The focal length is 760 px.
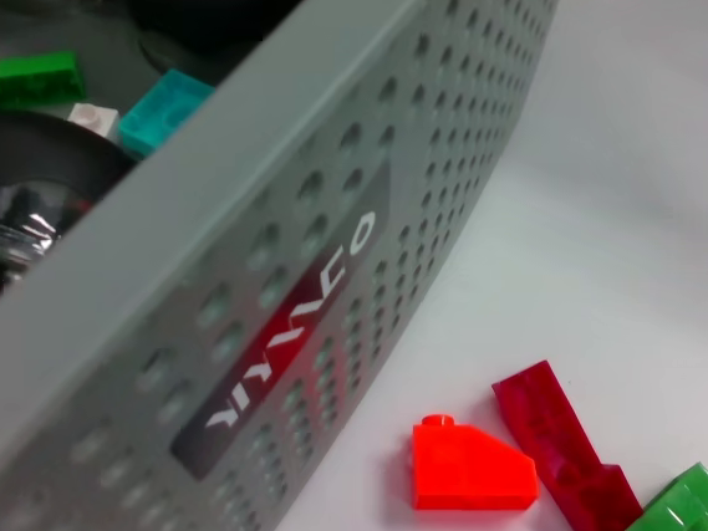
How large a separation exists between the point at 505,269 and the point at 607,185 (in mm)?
50

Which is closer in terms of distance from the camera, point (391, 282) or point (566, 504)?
point (391, 282)

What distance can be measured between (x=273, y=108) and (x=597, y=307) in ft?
0.611

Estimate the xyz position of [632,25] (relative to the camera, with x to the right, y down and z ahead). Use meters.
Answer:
(0.108, -0.094, 0.301)

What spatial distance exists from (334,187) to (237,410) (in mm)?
38

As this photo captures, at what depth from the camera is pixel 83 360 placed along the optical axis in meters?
0.059

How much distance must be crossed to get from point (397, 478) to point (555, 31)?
187mm

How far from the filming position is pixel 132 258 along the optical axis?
0.208ft

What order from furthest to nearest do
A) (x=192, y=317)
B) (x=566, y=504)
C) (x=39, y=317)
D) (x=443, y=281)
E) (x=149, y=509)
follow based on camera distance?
(x=443, y=281) → (x=566, y=504) → (x=149, y=509) → (x=192, y=317) → (x=39, y=317)

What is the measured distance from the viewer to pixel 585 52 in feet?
0.963

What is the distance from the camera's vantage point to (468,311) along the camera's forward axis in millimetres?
236

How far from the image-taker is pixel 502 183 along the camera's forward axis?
26.1cm

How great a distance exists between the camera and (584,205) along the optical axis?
25.7 cm

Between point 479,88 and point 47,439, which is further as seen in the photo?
point 479,88

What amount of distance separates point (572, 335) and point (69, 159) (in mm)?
151

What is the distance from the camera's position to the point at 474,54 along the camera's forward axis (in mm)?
144

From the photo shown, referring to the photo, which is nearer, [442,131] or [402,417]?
[442,131]

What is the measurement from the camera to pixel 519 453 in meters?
0.202

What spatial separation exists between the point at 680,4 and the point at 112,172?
0.239 metres

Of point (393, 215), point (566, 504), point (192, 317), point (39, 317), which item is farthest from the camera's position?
point (566, 504)

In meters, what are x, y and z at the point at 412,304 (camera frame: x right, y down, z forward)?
(0.016, 0.010, 0.206)

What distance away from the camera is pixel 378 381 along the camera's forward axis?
0.224m

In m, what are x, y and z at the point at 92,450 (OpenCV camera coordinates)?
(-0.029, 0.020, 0.083)
